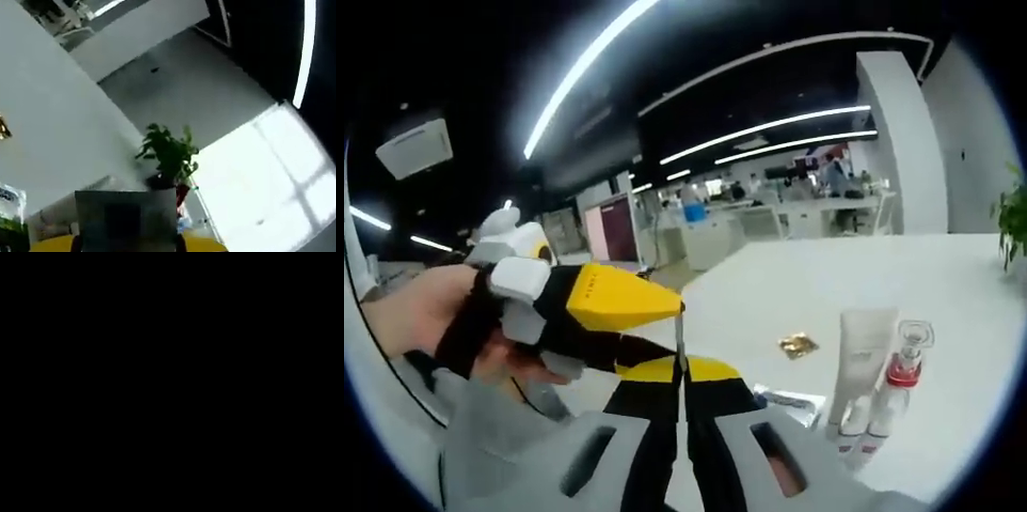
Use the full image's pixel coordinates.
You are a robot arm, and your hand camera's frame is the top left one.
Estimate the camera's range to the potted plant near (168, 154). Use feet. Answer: 3.4 feet
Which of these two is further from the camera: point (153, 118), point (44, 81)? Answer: point (153, 118)
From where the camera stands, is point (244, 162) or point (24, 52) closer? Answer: point (24, 52)
